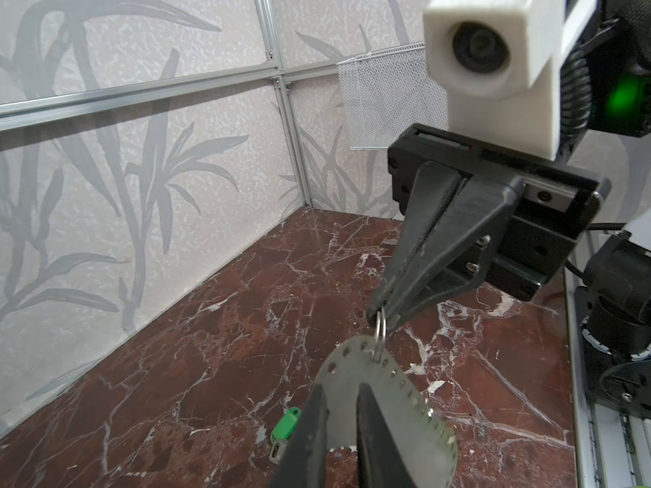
From the viewpoint of this photo, the table located at 205,380 is 17.9 inches away.
The point at 444,137 is at a depth of 5.8 inches.
Straight-line distance, the table located at 205,380 to the point at 542,49: 20.7 inches.
